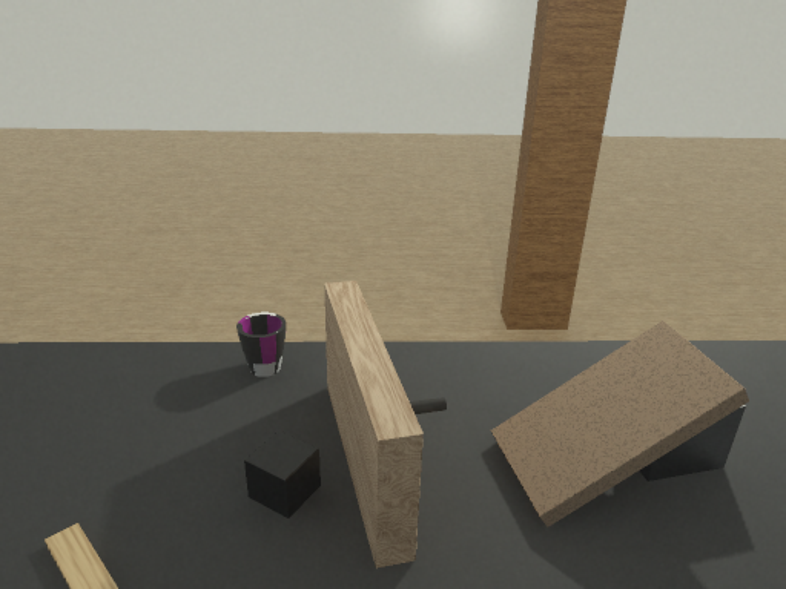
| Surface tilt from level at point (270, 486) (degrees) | 90° |
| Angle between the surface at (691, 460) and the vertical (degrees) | 0° |
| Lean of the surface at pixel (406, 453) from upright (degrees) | 0° |
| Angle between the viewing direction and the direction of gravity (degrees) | 62° |
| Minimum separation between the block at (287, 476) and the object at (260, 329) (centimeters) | 12.6 cm |
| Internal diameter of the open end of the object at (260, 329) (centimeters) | 4.1 cm |
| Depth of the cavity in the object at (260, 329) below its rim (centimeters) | 5.1 cm |
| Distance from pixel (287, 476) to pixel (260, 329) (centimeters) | 22.3 cm |
